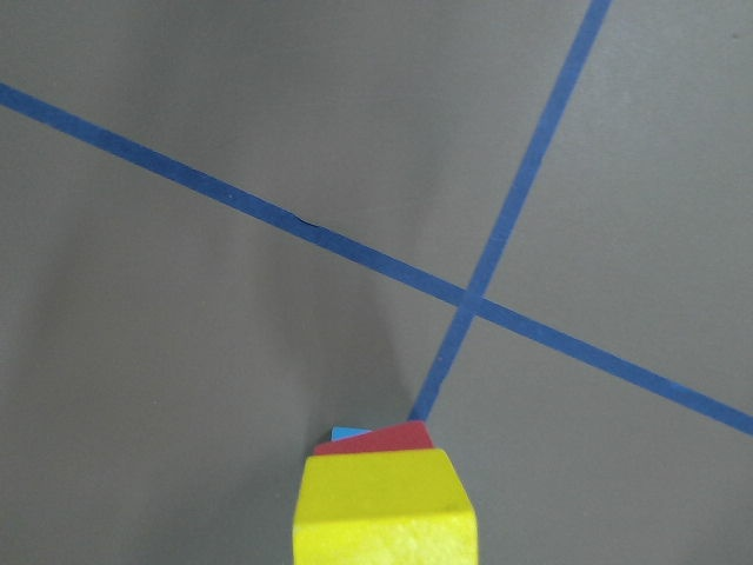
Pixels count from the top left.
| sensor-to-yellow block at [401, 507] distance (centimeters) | 15.2 |
